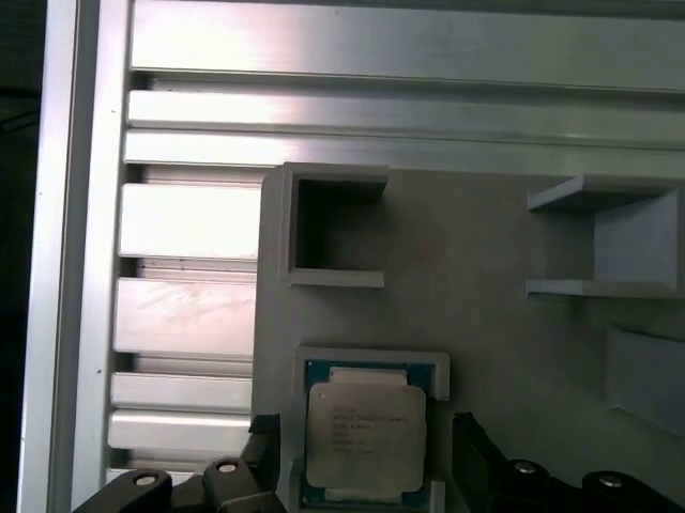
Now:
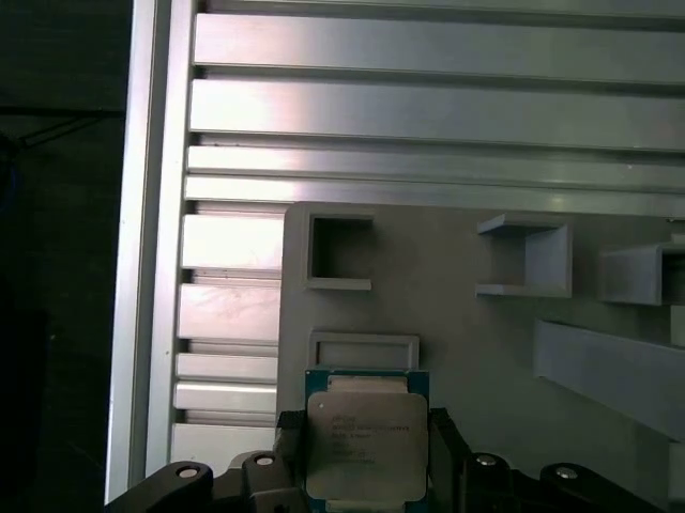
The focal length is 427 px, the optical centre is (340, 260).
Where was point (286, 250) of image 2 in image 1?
[263, 231]
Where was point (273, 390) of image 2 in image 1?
[244, 424]
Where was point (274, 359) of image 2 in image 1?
[247, 381]
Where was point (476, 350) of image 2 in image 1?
[525, 370]
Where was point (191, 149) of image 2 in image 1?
[133, 94]
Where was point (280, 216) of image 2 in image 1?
[257, 185]
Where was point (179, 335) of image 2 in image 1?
[115, 347]
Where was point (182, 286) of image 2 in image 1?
[120, 281]
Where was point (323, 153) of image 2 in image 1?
[314, 100]
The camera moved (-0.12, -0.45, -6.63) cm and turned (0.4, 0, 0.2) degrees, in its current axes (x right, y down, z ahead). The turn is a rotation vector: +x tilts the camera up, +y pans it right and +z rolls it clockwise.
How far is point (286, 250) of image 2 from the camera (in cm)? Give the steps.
In image 1: (263, 231)
Lens distortion: small
Without the rotation = (263, 231) rotated by (-0.4, 0, -0.2) degrees = (263, 234)
Parallax in x = 263 - 286 = -23 px
Pixels from centre = 263 - 340 = -77 px
Depth = (focal length × move right - pixels from centre × move ahead) / parallax = (427 × (-0.12) - (-77) × (-6.63)) / (-23) = (-51.24 - 510.51) / (-23) = -561.75 / (-23) = 24.4 cm
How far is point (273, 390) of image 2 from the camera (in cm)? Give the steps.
In image 1: (244, 424)
Lens distortion: small
Without the rotation = (244, 424) rotated by (-0.4, 0, -0.2) degrees = (244, 428)
Parallax in y = 428 - 390 = 38 px
Pixels from centre = 428 - 260 = 168 px
Depth = (focal length × move down - pixels from centre × move ahead) / parallax = (427 × (-0.45) - 168 × (-6.63)) / 38 = (-192.15 - (-1113.84)) / 38 = 921.69 / 38 = 24.3 cm
